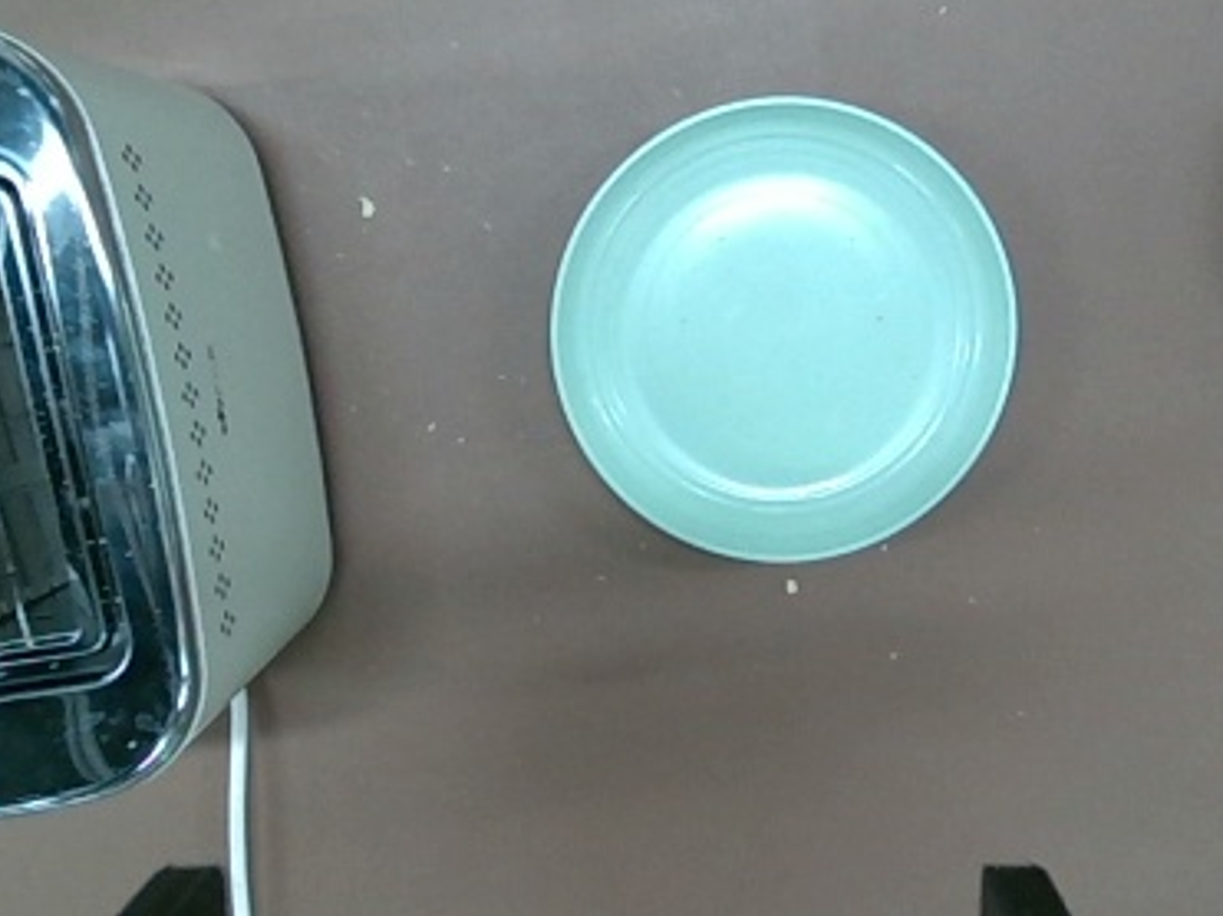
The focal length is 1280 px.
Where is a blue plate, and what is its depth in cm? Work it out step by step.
Position in the image: (786, 294)
Edge pixels: (552, 331), (1013, 331)
Size in the image = 1013 - 552 = 461 px
True size ≈ 19.8 cm
Depth = focal length * true size / size in the image = 1280 * 19.8 / 461 = 55.0 cm
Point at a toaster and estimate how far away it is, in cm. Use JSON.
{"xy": [37, 232], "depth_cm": 38.1}
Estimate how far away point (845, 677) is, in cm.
58.9
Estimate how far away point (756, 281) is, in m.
0.559
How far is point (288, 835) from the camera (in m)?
0.599
